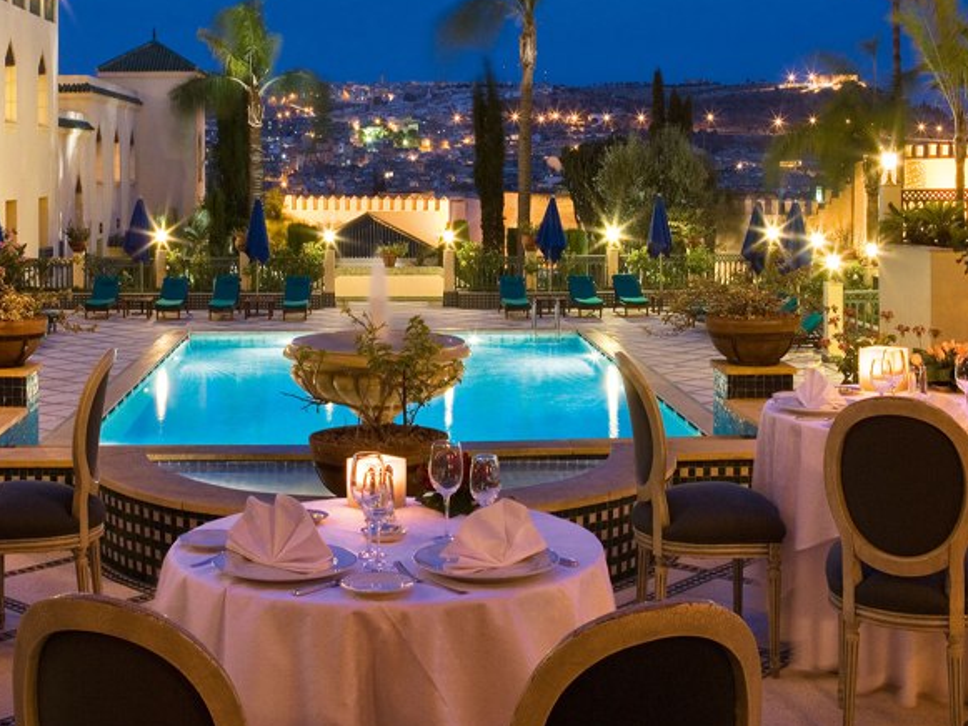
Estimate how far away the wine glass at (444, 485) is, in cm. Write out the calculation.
Edge pixels: (448, 441), (448, 519)
True size ≈ 22.2 cm
Apparent size = 519 − 441 = 78 px
Focal length ≈ 1360 px
Distance = focal length × true size / apparent size = 1360 × 22.2 / 78 = 387.1 cm
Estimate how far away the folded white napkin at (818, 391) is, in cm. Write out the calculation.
Edge pixels: (793, 397), (843, 397)
True size ≈ 21.6 cm
Apparent size = 843 − 793 = 50 px
Distance = focal length × true size / apparent size = 1360 × 21.6 / 50 = 587.5 cm
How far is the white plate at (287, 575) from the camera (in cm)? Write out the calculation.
Edge pixels: (217, 565), (357, 559)
True size ≈ 36.4 cm
Apparent size = √((357 − 217)² + (565 − 559)²) = 140 px
Distance = focal length × true size / apparent size = 1360 × 36.4 / 140 = 353.6 cm
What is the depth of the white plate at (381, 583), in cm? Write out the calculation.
Edge pixels: (339, 582), (414, 583)
True size ≈ 19.0 cm
Apparent size = √((414 − 339)² + (583 − 582)²) = 75 px
Distance = focal length × true size / apparent size = 1360 × 19.0 / 75 = 344.5 cm
